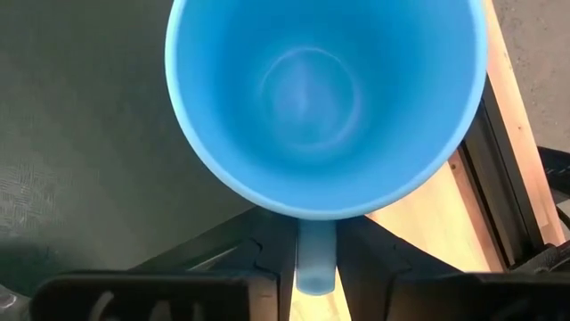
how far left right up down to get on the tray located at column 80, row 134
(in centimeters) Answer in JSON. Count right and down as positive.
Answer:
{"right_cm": -13.5, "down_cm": -1.1}
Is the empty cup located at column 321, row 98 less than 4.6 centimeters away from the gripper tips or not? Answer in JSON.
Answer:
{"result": false}
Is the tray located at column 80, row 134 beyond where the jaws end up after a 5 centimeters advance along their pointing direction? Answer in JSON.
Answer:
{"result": true}
